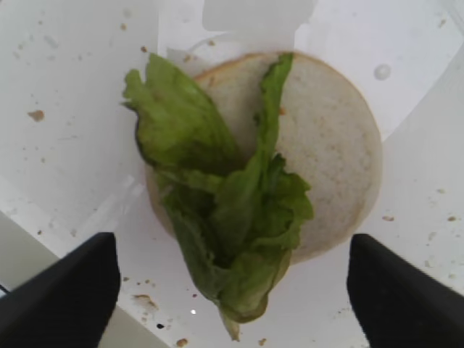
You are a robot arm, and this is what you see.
### Which is the more distant of the surface at (x=214, y=329) and the green lettuce near (x=218, y=196)?
surface at (x=214, y=329)

### What's the z-distance of the surface at (x=242, y=209) from the camera (millimeters)? Digits only.
118

### Work out whether the surface at (x=84, y=230) or the surface at (x=390, y=324) is the more distant one.
surface at (x=84, y=230)

### How far does the camera sit from the surface at (x=89, y=43) (millimeters)? Digits only.
140

### I'm wondering how far the surface at (x=242, y=209) is from the green lettuce near (x=218, y=196). Measure in millimeters. Digits only.
9

### What's the straight distance from the surface at (x=84, y=230) over to the surface at (x=89, y=43) (millimeters)? Digits only.
89

